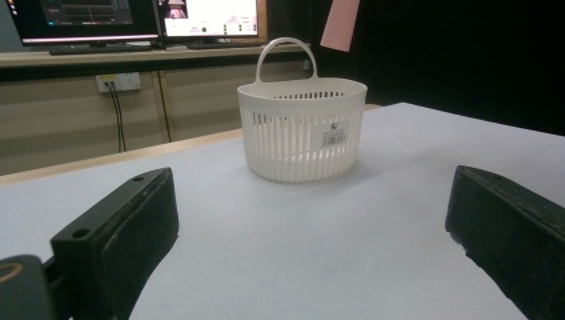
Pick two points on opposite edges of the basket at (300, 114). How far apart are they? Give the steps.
Real span ≈ 14.3 cm
Opposite edges: (238, 102), (361, 121)
Span in pixels = √((361 − 238)² + (121 − 102)²) = 124 px
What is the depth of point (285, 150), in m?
0.32
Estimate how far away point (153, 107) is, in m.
1.40
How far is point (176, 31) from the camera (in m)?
1.64
